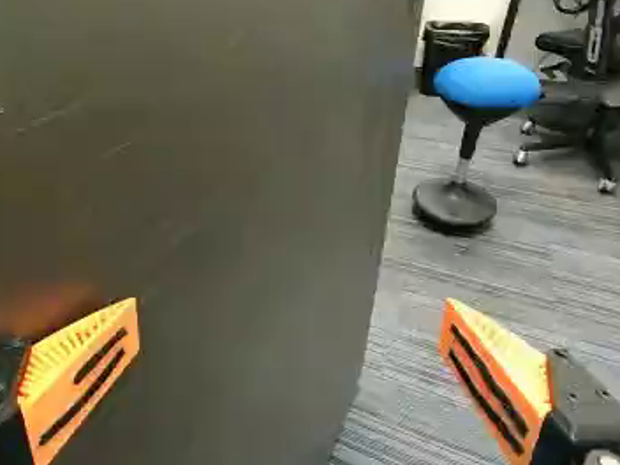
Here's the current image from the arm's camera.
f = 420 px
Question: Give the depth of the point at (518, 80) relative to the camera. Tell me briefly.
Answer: The depth is 132 cm.

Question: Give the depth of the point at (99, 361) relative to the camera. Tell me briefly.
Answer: The depth is 16 cm.

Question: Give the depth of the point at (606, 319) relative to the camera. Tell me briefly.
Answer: The depth is 136 cm.

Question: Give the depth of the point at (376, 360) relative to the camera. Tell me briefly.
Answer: The depth is 122 cm.

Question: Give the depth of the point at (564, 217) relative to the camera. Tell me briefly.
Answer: The depth is 176 cm.

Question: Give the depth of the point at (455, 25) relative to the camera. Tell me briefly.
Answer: The depth is 261 cm.

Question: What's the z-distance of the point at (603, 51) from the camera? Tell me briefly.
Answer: Looks like 166 cm.

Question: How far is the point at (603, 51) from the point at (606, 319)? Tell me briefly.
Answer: Somewhere around 103 cm.

